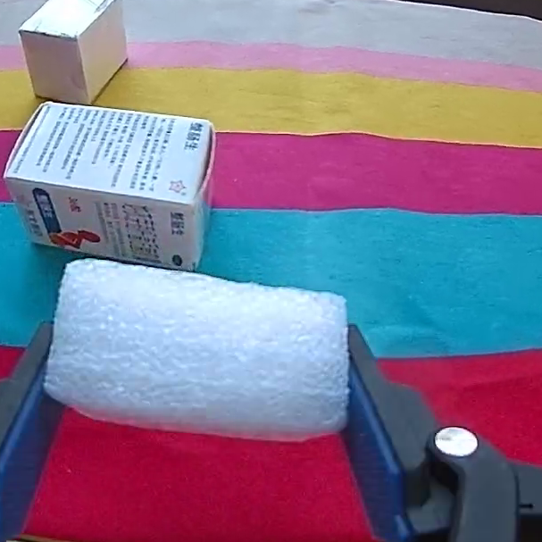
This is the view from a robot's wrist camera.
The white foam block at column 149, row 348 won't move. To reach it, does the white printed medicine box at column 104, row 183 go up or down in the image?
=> down
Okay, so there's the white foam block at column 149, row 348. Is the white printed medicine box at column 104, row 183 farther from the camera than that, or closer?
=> farther
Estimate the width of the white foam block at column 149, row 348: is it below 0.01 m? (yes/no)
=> no
